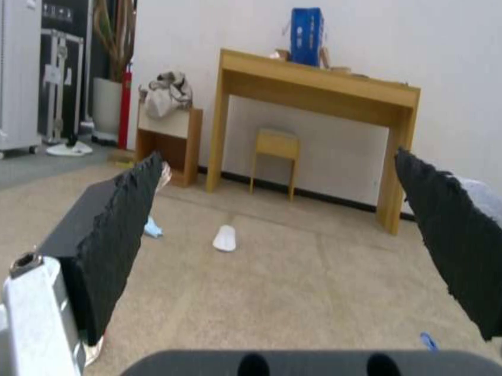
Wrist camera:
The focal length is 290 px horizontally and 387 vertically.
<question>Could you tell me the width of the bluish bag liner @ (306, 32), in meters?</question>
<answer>About 0.220m.</answer>
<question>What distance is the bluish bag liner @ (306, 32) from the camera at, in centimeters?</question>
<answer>About 200.1cm.</answer>
